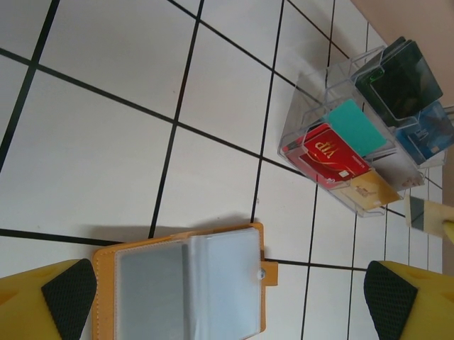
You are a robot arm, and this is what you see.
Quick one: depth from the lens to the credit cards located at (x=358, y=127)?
Approximately 0.287 metres.
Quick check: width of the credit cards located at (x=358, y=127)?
Approximately 0.030 metres.
